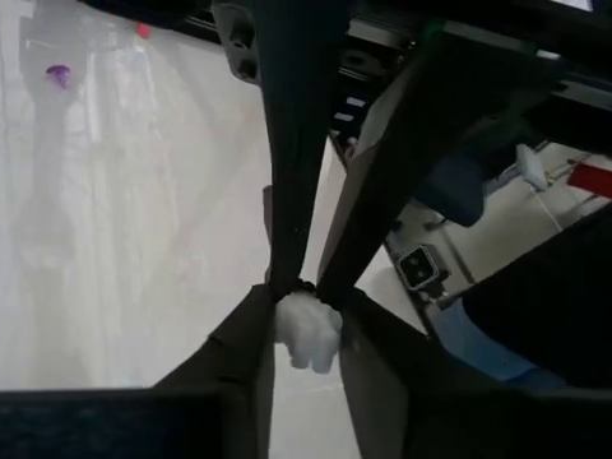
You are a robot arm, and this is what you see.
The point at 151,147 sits 42 cm from the camera.
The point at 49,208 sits 32 cm from the camera.
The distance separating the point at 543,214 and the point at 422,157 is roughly 286 cm.
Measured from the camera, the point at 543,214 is 259 cm away.
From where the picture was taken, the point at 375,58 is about 12 cm away.
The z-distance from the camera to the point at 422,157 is 10 cm.
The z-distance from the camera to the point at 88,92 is 42 cm.
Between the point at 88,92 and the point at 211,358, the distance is 44 cm.
